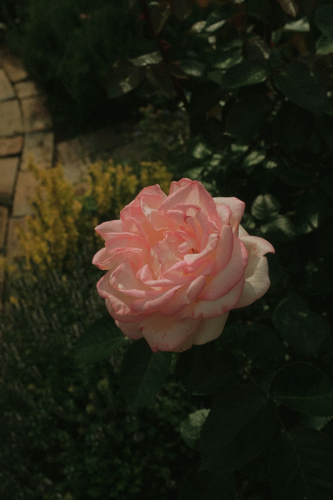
Query: Which is at less depth: the rose bloom at pixel (179, 265) or the yellow flowering shrub at pixel (80, 211)?
Result: That would be the rose bloom.
Query: Can you estimate how wide the rose bloom at pixel (179, 265) actually is?
Result: Best guess: 9.4 cm.
Query: What depth would a depth sensor at the camera report for the outer rose petal at pixel (163, 332)?
Result: Close to 37.6 cm.
